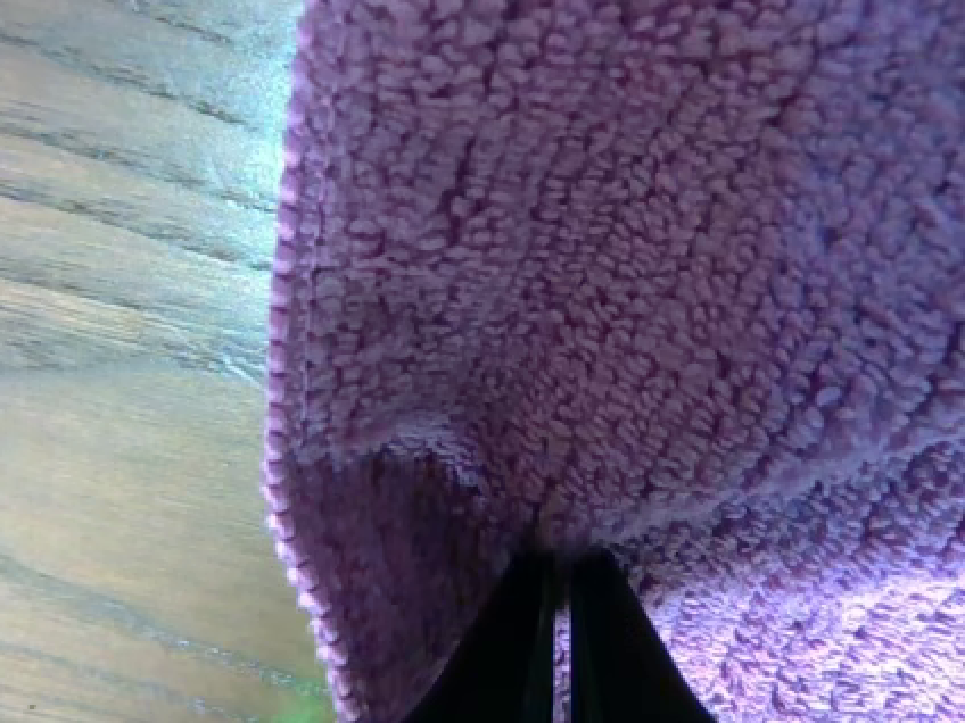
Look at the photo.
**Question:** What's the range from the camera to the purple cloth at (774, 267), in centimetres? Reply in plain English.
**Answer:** Its depth is about 6.5 cm.

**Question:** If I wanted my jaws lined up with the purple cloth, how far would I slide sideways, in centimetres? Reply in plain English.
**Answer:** Approximately 2.0 cm right.

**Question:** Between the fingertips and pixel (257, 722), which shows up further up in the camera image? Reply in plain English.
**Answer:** The fingertips are further up in the camera image.

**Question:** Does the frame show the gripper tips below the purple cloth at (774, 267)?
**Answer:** Yes.

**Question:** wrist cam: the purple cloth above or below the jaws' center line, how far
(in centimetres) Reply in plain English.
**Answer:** Approximately 4.8 cm up.

